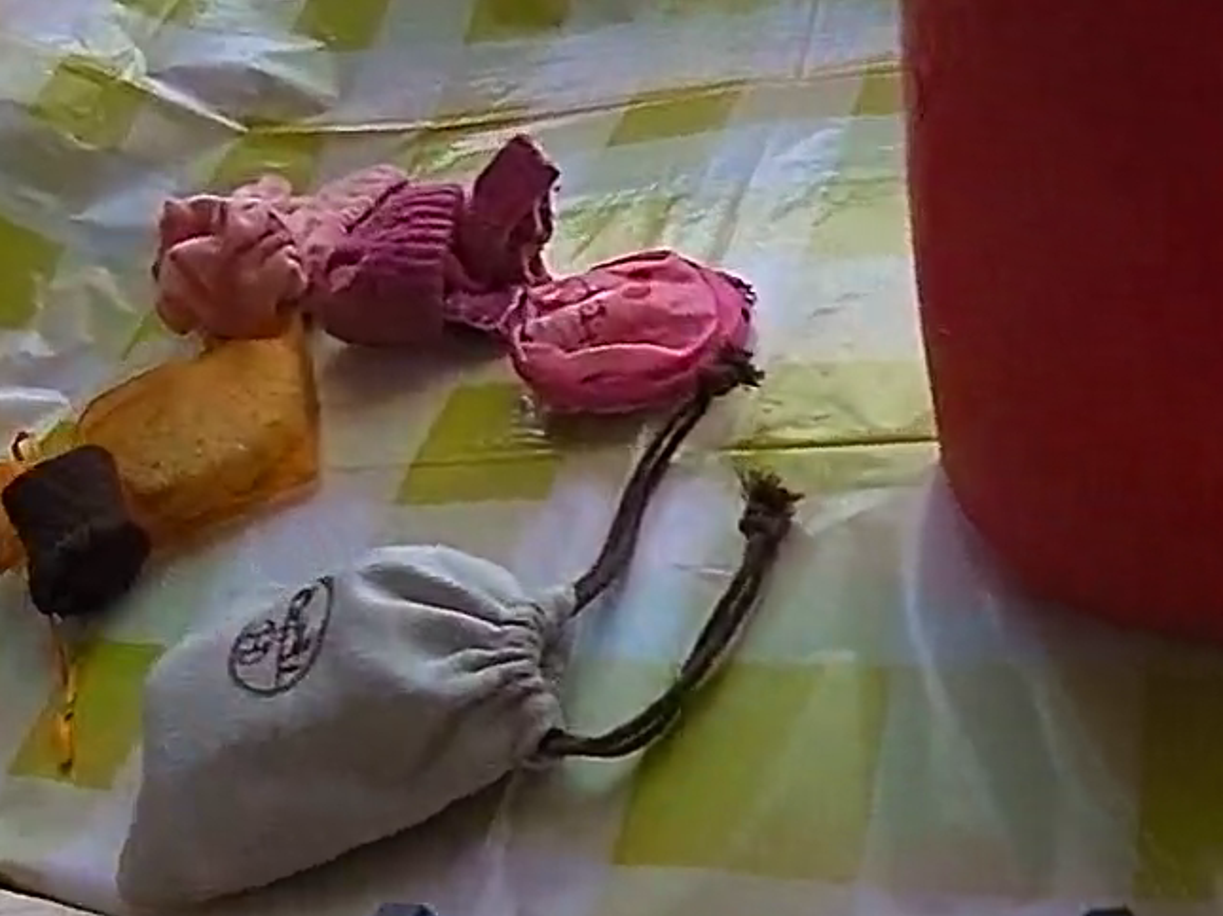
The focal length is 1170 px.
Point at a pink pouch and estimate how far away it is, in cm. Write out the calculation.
Location: (630, 330)
Edge pixels: (514, 369), (755, 300)
Apparent span = sqrt((755 - 514)^2 + (369 - 300)^2) = 251 px
Actual span ≈ 7.9 cm
Distance = focal length * actual span / apparent span = 1170 * 7.9 / 251 = 36.8 cm
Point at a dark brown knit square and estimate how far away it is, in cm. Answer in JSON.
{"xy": [80, 549], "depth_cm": 33.8}
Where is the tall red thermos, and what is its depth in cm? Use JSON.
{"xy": [1199, 150], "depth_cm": 15.8}
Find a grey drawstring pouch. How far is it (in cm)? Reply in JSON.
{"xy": [346, 738], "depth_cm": 24.9}
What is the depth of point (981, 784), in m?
0.243
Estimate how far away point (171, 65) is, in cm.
53.3
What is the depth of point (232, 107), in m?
0.547
